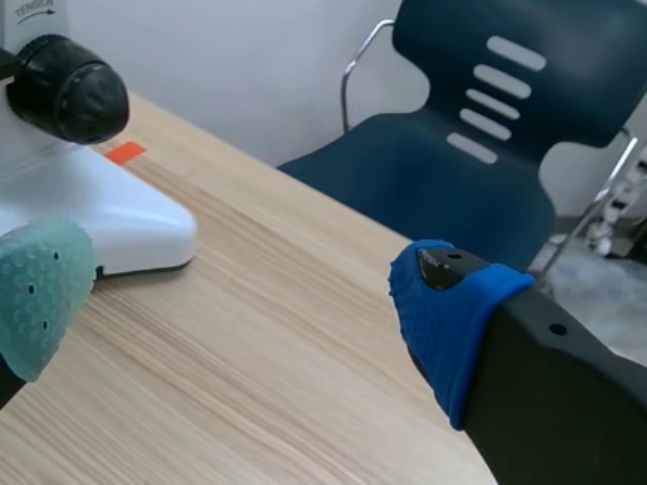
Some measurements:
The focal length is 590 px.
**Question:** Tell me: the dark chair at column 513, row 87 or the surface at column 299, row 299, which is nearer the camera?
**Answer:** The surface at column 299, row 299.

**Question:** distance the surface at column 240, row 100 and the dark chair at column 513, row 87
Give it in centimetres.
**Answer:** ~56.8 cm.

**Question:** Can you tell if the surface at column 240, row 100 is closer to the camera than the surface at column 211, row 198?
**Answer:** No.

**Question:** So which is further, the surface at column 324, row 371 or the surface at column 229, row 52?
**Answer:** The surface at column 229, row 52.

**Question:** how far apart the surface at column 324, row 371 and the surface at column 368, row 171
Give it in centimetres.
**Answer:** ~78.0 cm.

